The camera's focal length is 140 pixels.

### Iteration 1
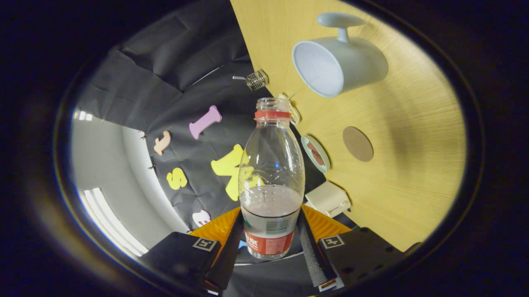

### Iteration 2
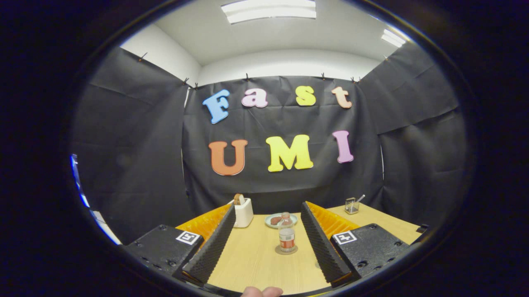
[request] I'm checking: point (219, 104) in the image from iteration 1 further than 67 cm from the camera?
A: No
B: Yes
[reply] B
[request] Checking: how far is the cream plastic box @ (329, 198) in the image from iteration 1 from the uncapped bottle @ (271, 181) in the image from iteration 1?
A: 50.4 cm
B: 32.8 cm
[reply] A
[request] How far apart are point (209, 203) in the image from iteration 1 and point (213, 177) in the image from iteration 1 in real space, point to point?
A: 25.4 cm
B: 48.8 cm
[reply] A
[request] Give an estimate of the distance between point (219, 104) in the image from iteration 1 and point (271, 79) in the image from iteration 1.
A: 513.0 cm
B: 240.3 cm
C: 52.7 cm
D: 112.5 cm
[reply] C
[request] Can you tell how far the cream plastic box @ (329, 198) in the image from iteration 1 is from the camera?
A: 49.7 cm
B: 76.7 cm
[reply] A
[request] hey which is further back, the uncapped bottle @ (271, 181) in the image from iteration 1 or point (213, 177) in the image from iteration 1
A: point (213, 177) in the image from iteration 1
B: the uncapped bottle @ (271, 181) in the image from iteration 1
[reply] A
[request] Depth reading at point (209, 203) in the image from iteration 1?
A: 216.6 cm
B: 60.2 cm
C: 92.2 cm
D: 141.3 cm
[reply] C
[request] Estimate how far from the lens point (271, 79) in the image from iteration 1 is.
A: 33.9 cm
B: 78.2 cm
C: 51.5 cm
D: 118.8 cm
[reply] C
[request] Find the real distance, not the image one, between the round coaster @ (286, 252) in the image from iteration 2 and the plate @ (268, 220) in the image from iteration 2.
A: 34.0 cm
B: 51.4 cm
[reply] A
